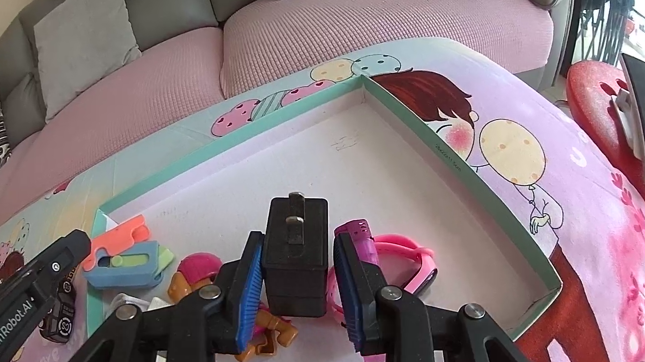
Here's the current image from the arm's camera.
If the pink watch at (x=407, y=253) were nudged slightly to the right from the camera's view, would the pink watch at (x=407, y=253) and the black charger at (x=297, y=257) end up closer together or further apart?
(1) further apart (2) closer together
1
Which direction, right or left, in the image should the pink watch at (x=407, y=253) be carried to place it onto the black charger at (x=297, y=257)?
(1) right (2) left
2
